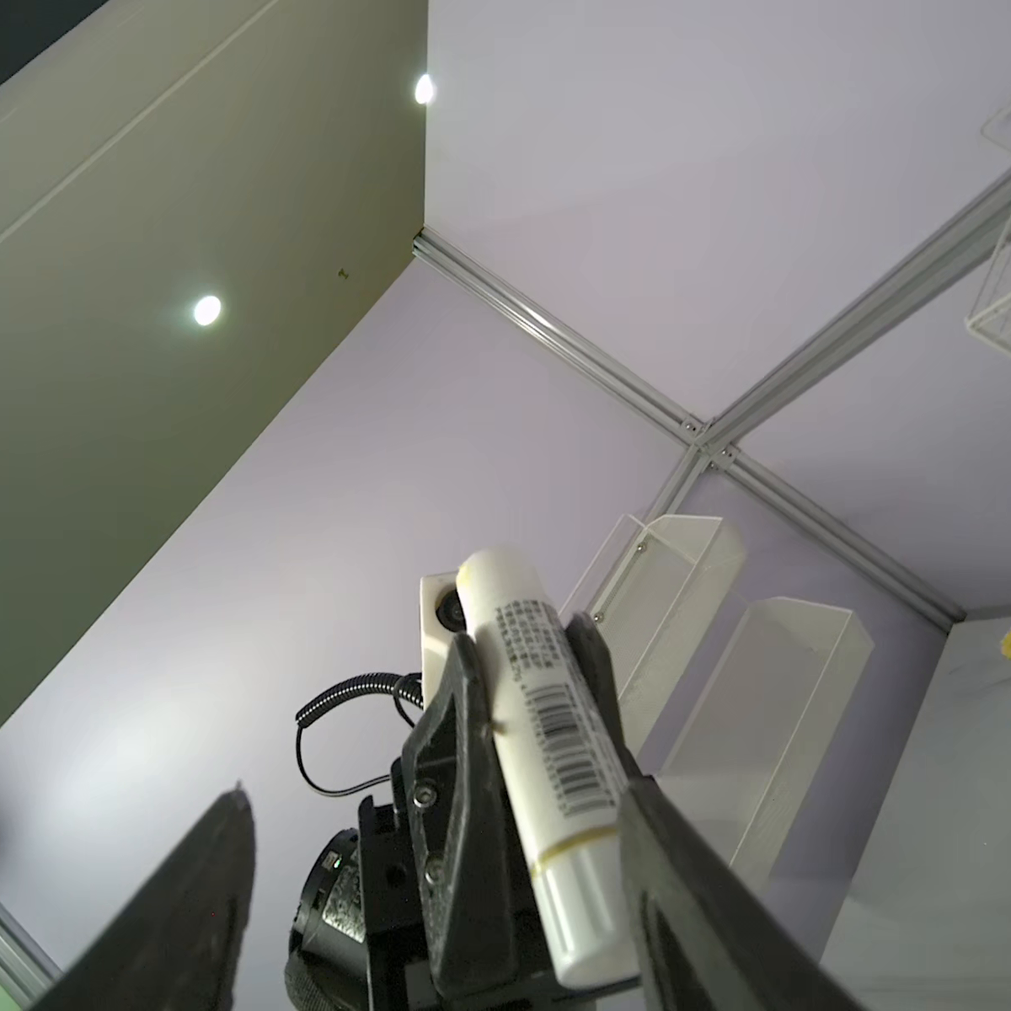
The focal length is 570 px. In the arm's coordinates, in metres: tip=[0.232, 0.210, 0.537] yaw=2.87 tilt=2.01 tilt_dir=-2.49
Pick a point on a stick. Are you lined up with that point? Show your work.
Stick: pixel (542, 745)
Going straight down, the gripper lands at: (592, 967)
Gap right in the picture ≈ 0.021 m (measured parallel to the ground, though from here the point appears left of the landing spot)
Gap up in the picture ≈ 0.021 m
Picture right, in the arm's axes = (cos(yaw), sin(yaw)) = (cos(2.87), sin(2.87)) = (-0.963, 0.268)
Picture up, in the arm's axes = (-sin(yaw), cos(yaw)) = (-0.268, -0.963)
Move = gap right * picture right + gap up * picture up = 0.021 * (-0.963, 0.268) + 0.021 * (-0.268, -0.963) = (-0.026, -0.015) m
New position = tip + move = (0.232, 0.210) + (-0.026, -0.015) = (0.206, 0.195) m
Distance to move = sqrt((-0.026)^2 + (-0.015)^2) = 0.030 m
Lined up (within 0.02 m)? 0.030 >= 0.02, so no
